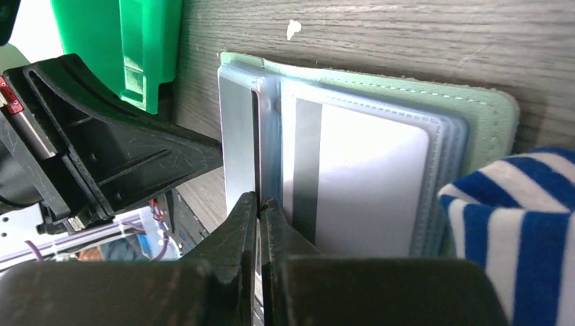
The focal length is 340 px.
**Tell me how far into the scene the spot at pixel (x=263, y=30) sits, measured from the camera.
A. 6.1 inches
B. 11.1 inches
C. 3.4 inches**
A. 6.1 inches

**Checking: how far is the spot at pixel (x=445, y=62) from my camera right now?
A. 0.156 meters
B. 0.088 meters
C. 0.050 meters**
B. 0.088 meters

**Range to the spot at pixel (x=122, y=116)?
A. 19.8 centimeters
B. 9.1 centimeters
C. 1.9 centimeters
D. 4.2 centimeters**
A. 19.8 centimeters

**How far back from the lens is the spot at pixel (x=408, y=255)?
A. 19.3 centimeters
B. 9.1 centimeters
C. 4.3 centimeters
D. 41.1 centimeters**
B. 9.1 centimeters

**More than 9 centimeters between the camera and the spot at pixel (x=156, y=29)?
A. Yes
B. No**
A. Yes

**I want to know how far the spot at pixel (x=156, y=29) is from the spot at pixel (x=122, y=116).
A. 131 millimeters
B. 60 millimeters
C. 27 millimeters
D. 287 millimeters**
B. 60 millimeters

